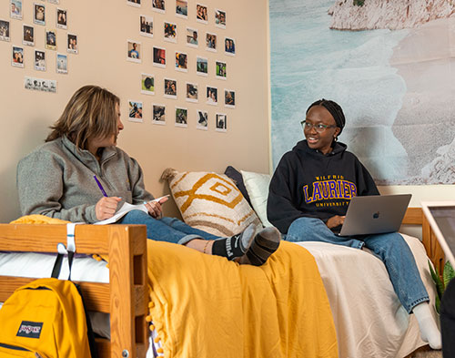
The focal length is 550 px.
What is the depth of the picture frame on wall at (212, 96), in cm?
302.7
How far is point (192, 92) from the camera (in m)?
2.91
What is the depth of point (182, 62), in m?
2.86
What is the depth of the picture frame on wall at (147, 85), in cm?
268.2
